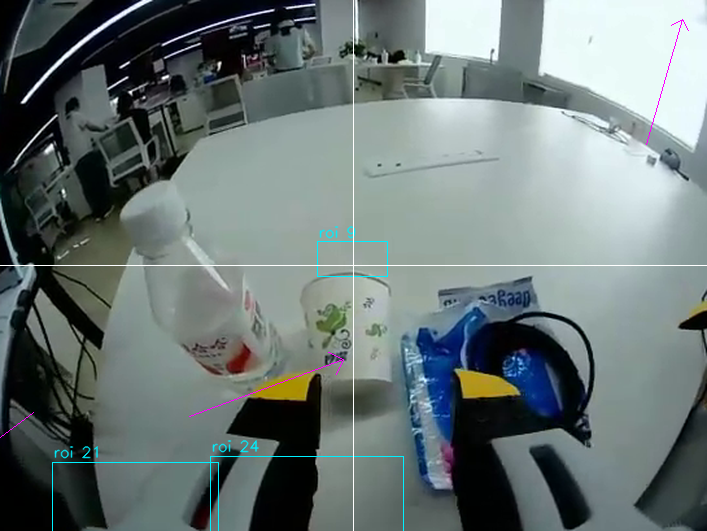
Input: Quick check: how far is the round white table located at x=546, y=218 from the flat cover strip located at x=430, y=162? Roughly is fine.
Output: Approximately 24 cm
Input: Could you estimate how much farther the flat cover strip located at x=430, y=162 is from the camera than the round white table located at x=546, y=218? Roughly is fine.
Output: Approximately 14 cm
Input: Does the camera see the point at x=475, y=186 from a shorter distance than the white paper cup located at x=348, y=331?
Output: No
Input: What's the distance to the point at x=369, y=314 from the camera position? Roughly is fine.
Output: Approximately 19 cm
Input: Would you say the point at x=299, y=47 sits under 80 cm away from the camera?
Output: No
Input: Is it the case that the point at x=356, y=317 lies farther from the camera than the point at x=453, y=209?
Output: No
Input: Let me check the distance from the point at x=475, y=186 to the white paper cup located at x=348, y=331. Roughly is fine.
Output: Approximately 35 cm
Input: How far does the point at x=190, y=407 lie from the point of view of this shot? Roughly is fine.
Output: Approximately 19 cm
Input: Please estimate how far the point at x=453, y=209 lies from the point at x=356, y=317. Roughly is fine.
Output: Approximately 25 cm
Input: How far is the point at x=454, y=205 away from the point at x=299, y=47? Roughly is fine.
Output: Approximately 257 cm
